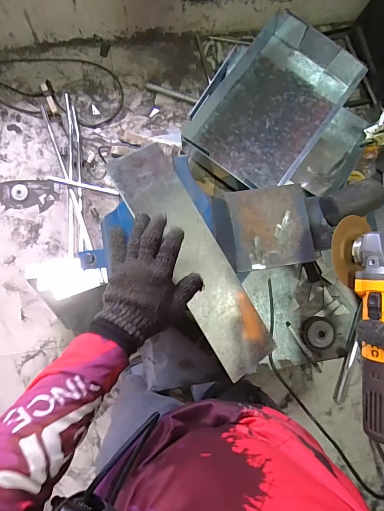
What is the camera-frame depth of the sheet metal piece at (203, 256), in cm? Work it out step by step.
Edges: (131, 152), (254, 370)
Actual size across the line of sight: about 39.7 cm
Apparent size = sqrt((254 - 131)^2 + (370 - 152)^2) = 250 px
Focal length: about 340 px
Distance from the camera = focal length * actual size / apparent size = 340 * 39.7 / 250 = 54.0 cm
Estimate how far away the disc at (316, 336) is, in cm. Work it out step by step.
Edges: (300, 334), (336, 334)
Actual size across the line of sight: about 8.3 cm
Apparent size = 336 - 300 = 36 px
Distance from the camera = focal length * actual size / apparent size = 340 * 8.3 / 36 = 78.4 cm
